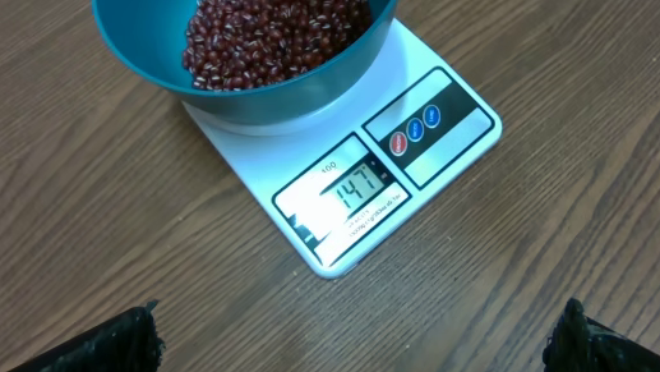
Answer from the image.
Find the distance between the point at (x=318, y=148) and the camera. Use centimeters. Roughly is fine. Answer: Looks like 26 centimeters.
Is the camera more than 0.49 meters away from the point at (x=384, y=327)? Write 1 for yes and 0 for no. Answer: 0
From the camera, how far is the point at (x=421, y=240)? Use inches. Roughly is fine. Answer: 10 inches, roughly.
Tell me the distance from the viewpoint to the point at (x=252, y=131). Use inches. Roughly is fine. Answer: Around 10 inches.
